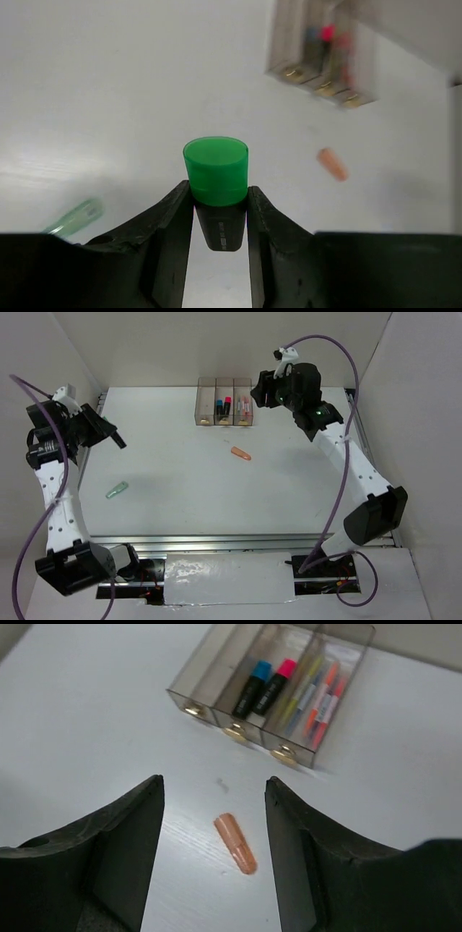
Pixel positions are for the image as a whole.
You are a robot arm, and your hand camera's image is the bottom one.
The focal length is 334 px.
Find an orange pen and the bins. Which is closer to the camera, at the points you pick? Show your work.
Orange pen: pixel (235, 842), depth ~ 44.8 cm
Bins: pixel (278, 675), depth ~ 53.1 cm
Comparison: 44.8 < 53.1
Closer: orange pen
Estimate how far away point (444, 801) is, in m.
0.435
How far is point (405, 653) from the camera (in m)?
0.521
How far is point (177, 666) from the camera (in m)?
0.601
